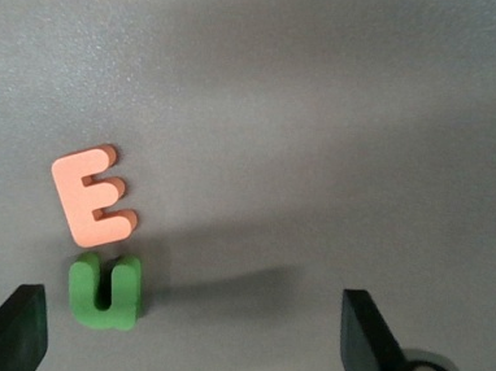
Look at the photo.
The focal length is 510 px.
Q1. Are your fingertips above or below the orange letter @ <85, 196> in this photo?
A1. In the photo, the fingertips are below the orange letter @ <85, 196>.

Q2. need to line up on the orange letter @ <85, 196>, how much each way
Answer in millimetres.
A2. Translate 36 mm to the left and 38 mm up.

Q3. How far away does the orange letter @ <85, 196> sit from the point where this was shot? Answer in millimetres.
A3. Depth: 164 mm.

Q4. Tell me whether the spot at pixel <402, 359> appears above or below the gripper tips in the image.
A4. The spot at pixel <402, 359> appears below the gripper tips in the image.

